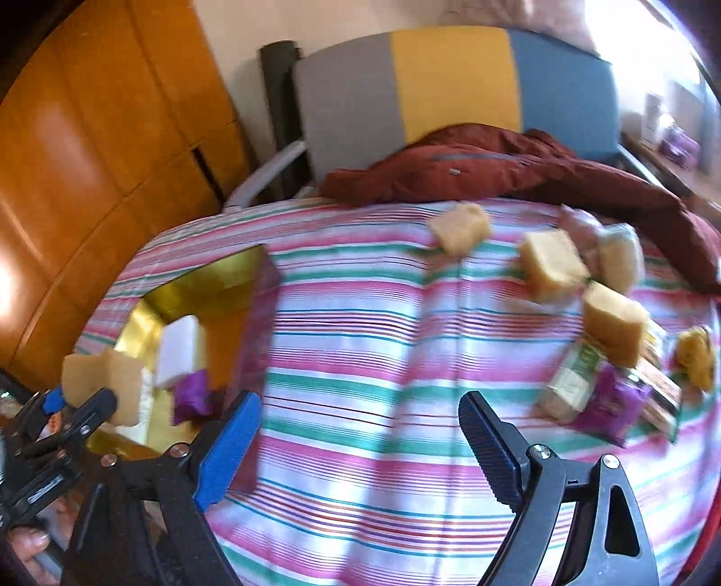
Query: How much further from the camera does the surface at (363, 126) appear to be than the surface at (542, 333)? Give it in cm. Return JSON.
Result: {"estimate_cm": 55.6}
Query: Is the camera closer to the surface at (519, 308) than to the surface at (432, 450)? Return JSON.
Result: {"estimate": false}
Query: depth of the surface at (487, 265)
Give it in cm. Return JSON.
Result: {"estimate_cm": 28.0}
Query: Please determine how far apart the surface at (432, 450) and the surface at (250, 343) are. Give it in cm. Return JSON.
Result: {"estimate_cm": 17.7}
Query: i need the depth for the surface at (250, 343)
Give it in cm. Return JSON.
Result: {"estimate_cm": 23.6}
